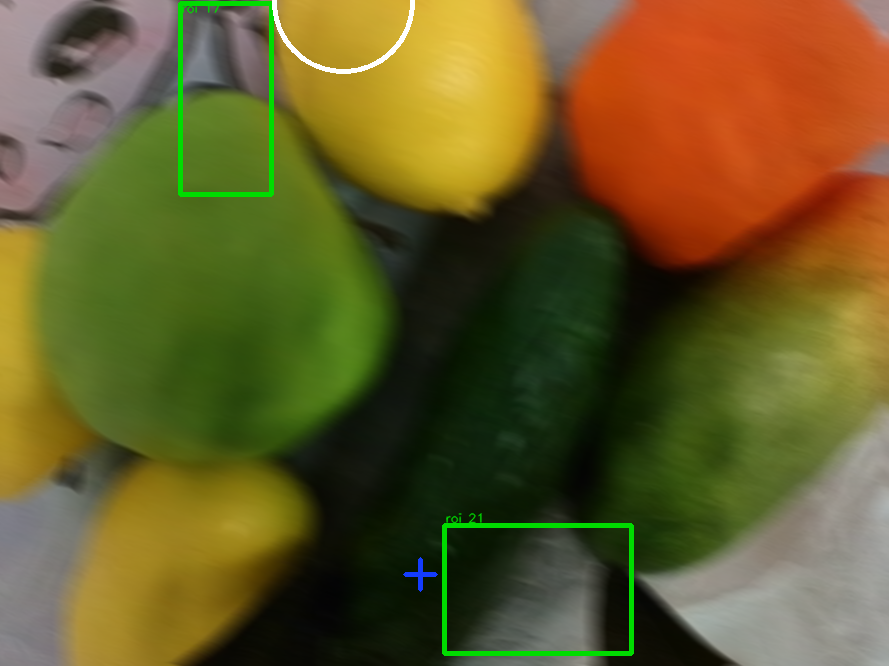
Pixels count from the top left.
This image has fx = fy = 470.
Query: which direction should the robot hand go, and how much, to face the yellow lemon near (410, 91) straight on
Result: left 0.010 m / up 0.098 m
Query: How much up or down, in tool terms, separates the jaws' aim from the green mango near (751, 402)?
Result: up 0.046 m
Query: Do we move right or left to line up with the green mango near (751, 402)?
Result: right
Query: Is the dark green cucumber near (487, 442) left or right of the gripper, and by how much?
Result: right 0.004 m
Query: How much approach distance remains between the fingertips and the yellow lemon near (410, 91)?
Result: roughly 0.026 m
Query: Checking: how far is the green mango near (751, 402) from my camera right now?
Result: roughly 0.075 m
